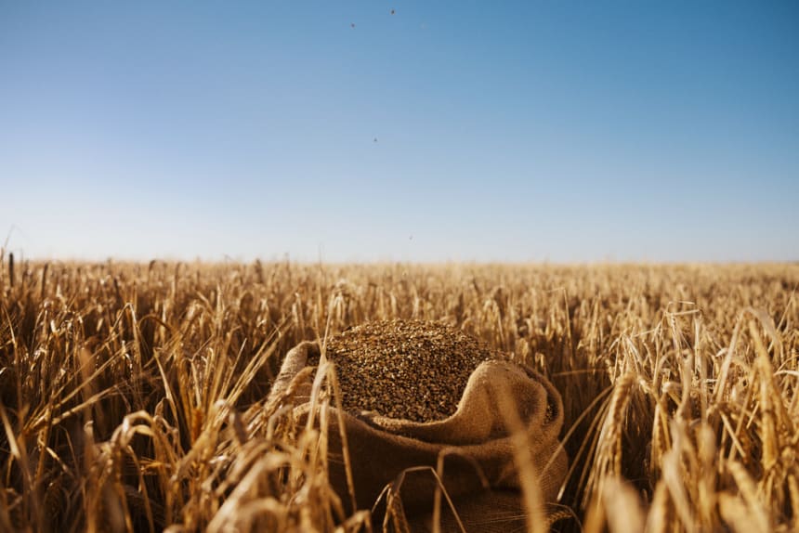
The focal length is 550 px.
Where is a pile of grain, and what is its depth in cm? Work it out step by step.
Position in the image: (404, 367)
Edges: (335, 367), (499, 356)
Size in the image = √((499 - 335)² + (367 - 356)²) = 164 px
Real size ≈ 28.0 cm
Depth = focal length × real size / size in the image = 550 × 28.0 / 164 = 93.9 cm
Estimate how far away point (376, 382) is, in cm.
90.4
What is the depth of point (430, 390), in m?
0.90
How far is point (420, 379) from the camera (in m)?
0.92
